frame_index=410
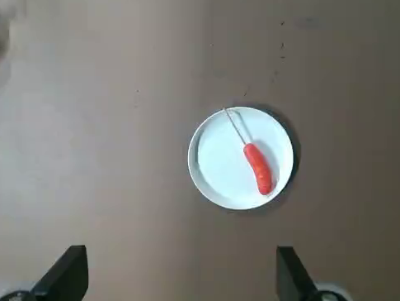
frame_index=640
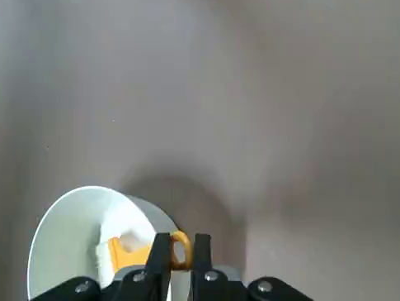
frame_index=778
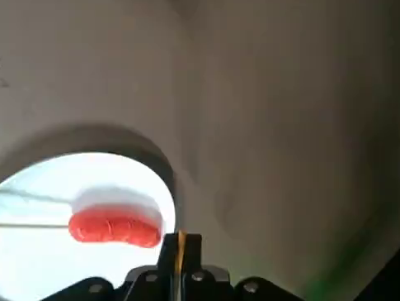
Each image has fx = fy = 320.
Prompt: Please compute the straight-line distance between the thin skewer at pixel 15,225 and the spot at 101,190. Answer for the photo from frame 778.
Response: 7.0 centimetres

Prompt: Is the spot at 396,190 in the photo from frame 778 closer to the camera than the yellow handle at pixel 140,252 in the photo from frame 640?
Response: No

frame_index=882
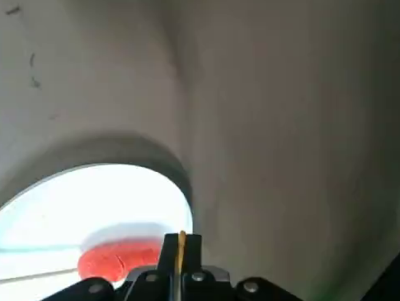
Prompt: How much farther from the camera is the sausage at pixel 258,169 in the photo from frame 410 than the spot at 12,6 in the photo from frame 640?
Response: 20.6 centimetres

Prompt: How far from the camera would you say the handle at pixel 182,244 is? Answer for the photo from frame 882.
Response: 14.0 centimetres

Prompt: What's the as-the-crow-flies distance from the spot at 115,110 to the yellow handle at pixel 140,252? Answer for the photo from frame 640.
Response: 11.6 centimetres

